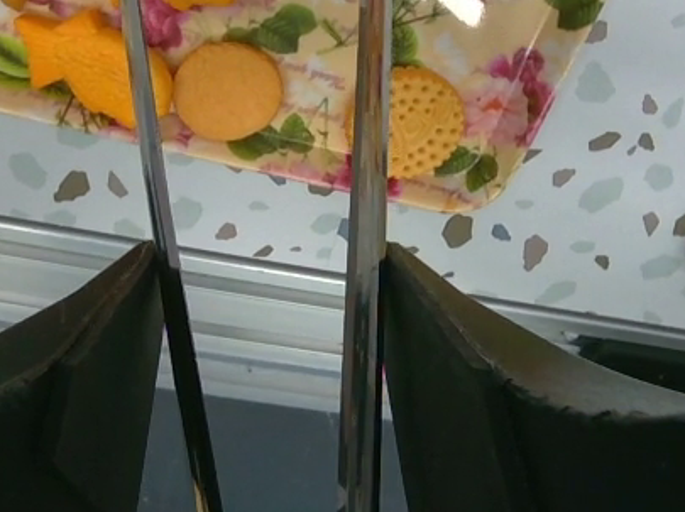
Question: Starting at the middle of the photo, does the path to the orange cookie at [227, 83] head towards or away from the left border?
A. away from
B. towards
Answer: B.

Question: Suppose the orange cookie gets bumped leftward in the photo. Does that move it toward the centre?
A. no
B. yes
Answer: A.

